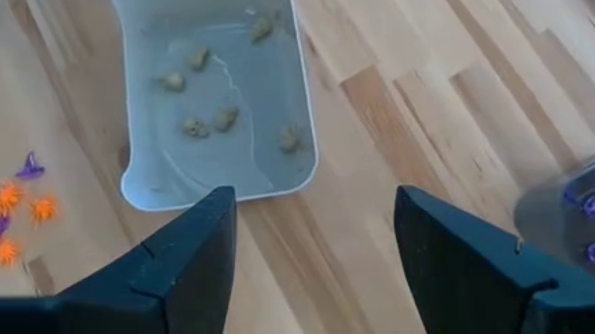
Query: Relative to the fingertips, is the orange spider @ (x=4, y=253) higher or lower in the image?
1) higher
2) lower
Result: 2
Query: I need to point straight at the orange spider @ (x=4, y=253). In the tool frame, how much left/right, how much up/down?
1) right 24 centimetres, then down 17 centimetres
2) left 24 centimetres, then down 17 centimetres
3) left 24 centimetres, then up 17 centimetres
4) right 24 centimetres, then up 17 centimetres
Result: 2
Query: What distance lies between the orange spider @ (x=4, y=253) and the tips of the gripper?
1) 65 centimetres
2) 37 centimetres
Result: 2
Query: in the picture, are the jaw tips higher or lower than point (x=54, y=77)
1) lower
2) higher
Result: 1
